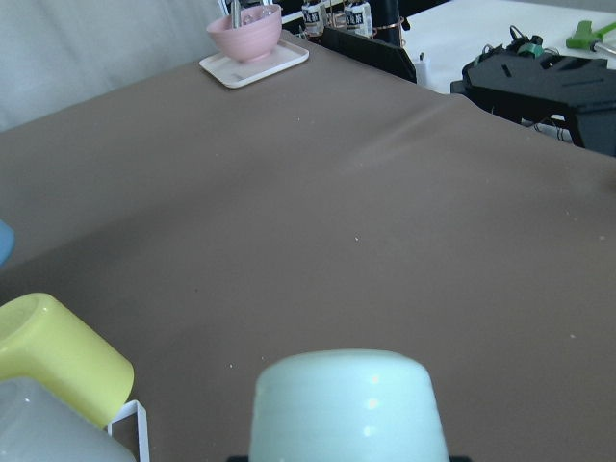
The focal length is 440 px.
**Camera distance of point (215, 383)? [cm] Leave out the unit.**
39.8

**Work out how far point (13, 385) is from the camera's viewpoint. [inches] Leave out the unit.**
9.2

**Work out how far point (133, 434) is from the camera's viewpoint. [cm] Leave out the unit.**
37.5

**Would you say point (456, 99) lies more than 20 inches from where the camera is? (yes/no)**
Yes.

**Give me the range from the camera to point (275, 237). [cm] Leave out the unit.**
54.7

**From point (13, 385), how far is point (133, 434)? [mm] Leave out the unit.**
169

